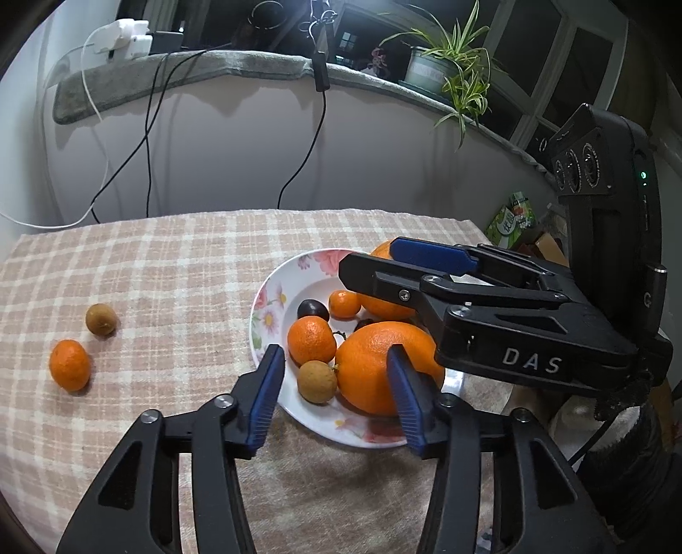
* **farther item, the surface at (476,171) vs the surface at (154,315):** the surface at (476,171)
* **Distance (the surface at (445,195), the surface at (171,327)):** 66.8 cm
* **range to the surface at (300,124):** 37.9 cm
* **the surface at (171,327)/the surface at (452,249) farther from lens:** the surface at (171,327)
* **the surface at (373,302) range from camera:** 19.6 cm
